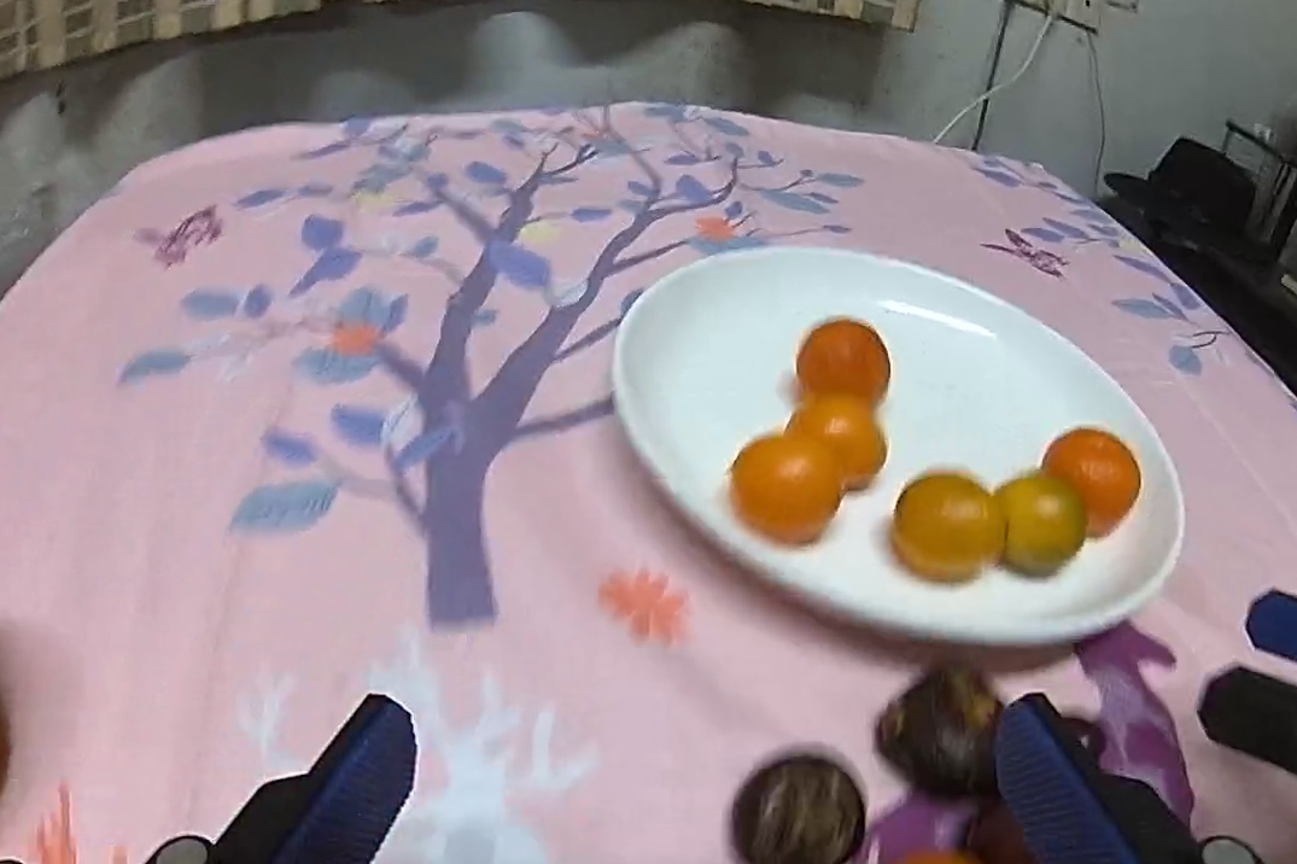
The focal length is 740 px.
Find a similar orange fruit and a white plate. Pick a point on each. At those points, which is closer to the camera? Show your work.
Similar orange fruit: pixel (784, 483), depth: about 24.6 cm
White plate: pixel (986, 384), depth: about 36.6 cm
Compare the depths: 24.6 < 36.6
Answer: similar orange fruit
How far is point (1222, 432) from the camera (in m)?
0.374
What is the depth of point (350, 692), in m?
0.202
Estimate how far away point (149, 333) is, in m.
0.303
